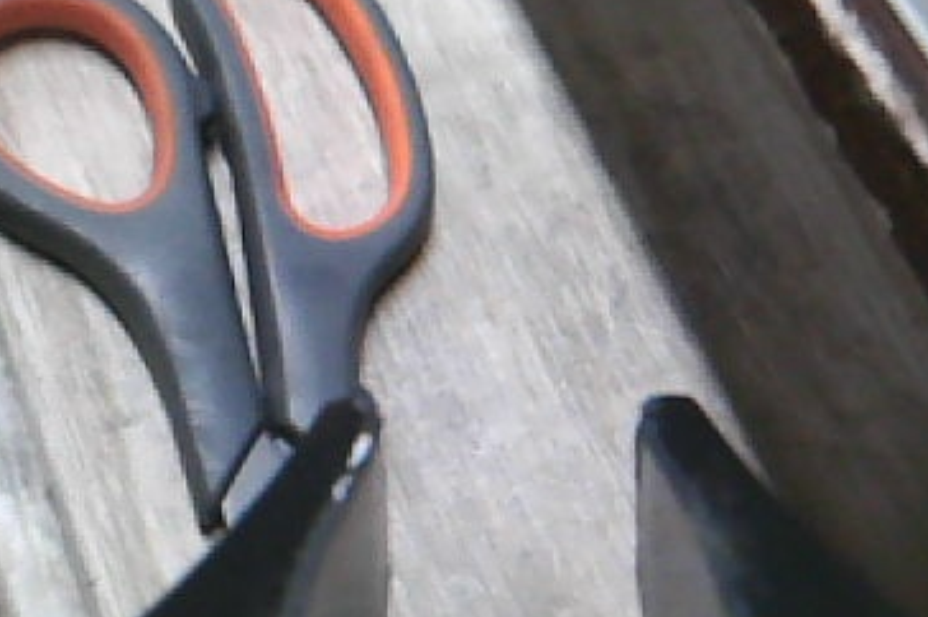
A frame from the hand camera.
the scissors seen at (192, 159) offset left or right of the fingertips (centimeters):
left: 5
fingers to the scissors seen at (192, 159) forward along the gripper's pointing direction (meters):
0.08
